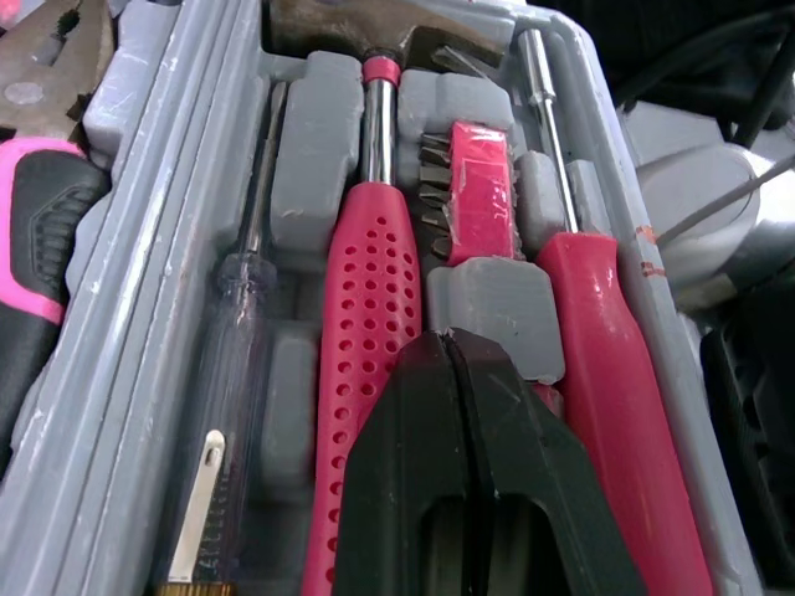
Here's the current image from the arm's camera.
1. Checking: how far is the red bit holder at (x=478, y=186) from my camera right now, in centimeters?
I'd estimate 13 cm.
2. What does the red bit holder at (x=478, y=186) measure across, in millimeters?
Approximately 16 mm.
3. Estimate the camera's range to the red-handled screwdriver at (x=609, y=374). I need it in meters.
Maybe 0.11 m.
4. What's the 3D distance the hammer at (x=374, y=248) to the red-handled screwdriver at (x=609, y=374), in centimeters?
I'd say 6 cm.
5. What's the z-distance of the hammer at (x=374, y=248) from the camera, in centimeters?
It's roughly 11 cm from the lens.
